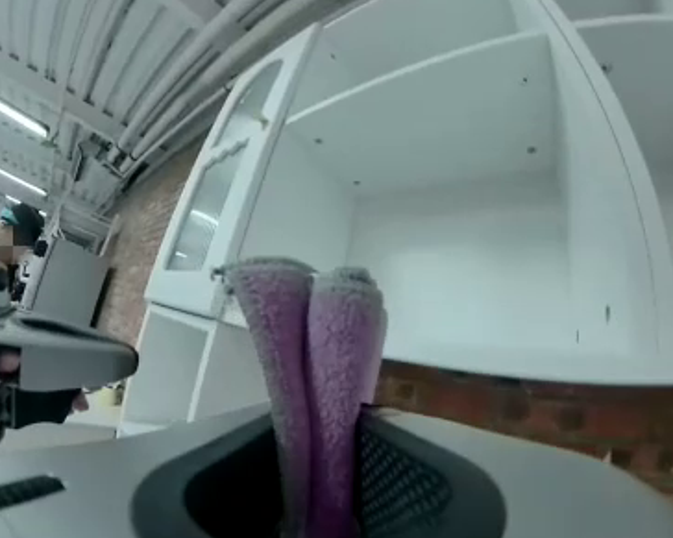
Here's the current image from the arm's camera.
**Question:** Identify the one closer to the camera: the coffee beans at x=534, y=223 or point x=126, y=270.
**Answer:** not in view

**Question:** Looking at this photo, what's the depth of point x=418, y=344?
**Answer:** 19.0 cm

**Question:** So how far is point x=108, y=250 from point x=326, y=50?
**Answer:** 300.1 cm

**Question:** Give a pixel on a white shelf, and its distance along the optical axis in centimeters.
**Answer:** x=503, y=305, 37.3 cm

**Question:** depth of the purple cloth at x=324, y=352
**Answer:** 9.4 cm

